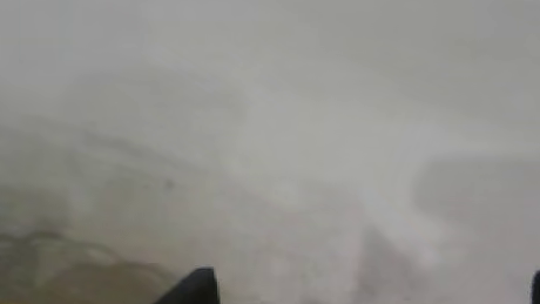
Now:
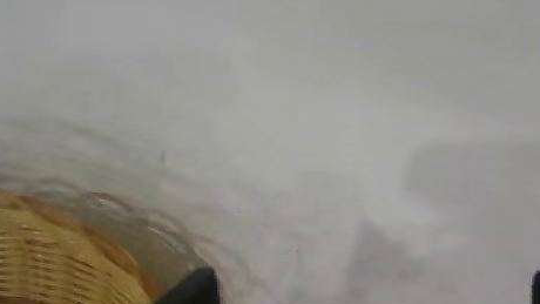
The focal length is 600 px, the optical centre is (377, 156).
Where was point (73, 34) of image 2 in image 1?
[82, 63]
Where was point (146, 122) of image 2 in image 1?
[153, 149]
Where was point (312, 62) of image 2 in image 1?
[316, 88]
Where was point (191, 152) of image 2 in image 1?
[198, 177]
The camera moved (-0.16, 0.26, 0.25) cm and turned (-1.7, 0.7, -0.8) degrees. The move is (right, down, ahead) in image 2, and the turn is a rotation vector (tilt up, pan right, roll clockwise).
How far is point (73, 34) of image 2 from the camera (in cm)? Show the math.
In image 1: (82, 63)
Lens distortion: small
Corrected for the turn = (82, 63) rotated by (1.7, -0.7, 0.8) degrees = (73, 40)
Shift in y = 40 - 34 = 6 px, too small to triangulate
Depth by eye ~ 32.6 cm
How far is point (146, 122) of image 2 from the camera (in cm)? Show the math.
In image 1: (153, 149)
Lens distortion: small
Corrected for the turn = (153, 149) rotated by (1.7, -0.7, 0.8) degrees = (145, 128)
Shift in y = 128 - 122 = 6 px, too small to triangulate
Depth by eye ~ 30.8 cm
